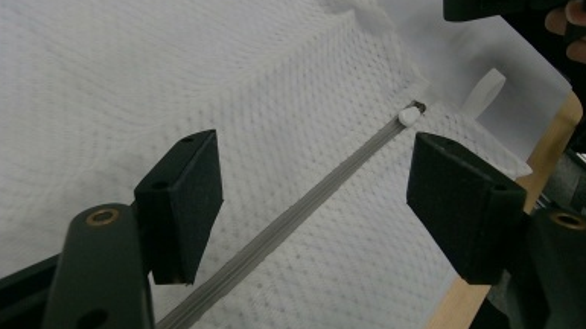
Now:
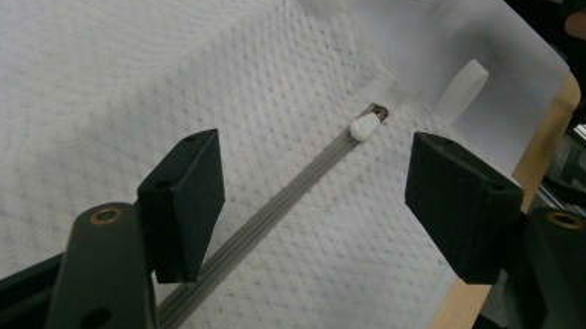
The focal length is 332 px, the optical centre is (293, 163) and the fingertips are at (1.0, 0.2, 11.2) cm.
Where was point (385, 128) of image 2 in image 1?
[424, 118]
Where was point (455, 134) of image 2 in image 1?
[479, 127]
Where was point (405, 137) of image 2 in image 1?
[439, 127]
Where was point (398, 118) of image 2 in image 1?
[433, 112]
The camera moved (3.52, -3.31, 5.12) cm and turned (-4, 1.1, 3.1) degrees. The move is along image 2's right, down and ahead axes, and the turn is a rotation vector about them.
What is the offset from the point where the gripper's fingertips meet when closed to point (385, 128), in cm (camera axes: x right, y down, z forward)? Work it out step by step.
In image 1: (424, 118)
Lens distortion: small
Corrected for the turn = (424, 118) rotated by (4, -1.1, -3.1) degrees = (415, 88)
Shift in y = 88 − 128 = -40 px
Pixels from centre = 88 − 163 = -75 px
Depth = (focal length × move down − pixels from centre × move ahead) ÷ shift = (332 × (-3.31) − (-75) × 5.12) ÷ (-40) = (-1098.92 − (-384)) ÷ (-40) = -714.92 ÷ (-40) = 17.9 cm
Right of the camera = (x − centre x) × depth ÷ focal length = (385 − 293) × 17.9 ÷ 332 = 5.0 cm
Down from the camera = (y − centre y) × depth ÷ focal length = (128 − 163) × 17.9 ÷ 332 = -1.9 cm
From the fingertips = (right, down, depth) − fingertips = (5.0, -1.9, 17.9) − (1.0, 0.2, 11.2) = (4.0, -2.1, 6.7) cm
Is that point where the fingertips would close? no
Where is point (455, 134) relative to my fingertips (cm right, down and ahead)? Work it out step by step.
In image 1: (479, 127)
Lens distortion: small
Corrected for the turn = (479, 127) rotated by (4, -1.1, -3.1) degrees = (470, 94)
Shift in y = 94 − 134 = -40 px
Pixels from centre = 94 − 163 = -69 px
Depth = (focal length × move down − pixels from centre × move ahead) ÷ shift = (332 × (-3.31) − (-69) × 5.12) ÷ (-40) = (-1098.92 − (-353.28)) ÷ (-40) = -745.64 ÷ (-40) = 18.6 cm
Right of the camera = (x − centre x) × depth ÷ focal length = (455 − 293) × 18.6 ÷ 332 = 9.1 cm
Down from the camera = (y − centre y) × depth ÷ focal length = (134 − 163) × 18.6 ÷ 332 = -1.6 cm
From the fingertips = (right, down, depth) − fingertips = (9.1, -1.6, 18.6) − (1.0, 0.2, 11.2) = (8.1, -1.8, 7.4) cm
Is that point where the fingertips would close? no
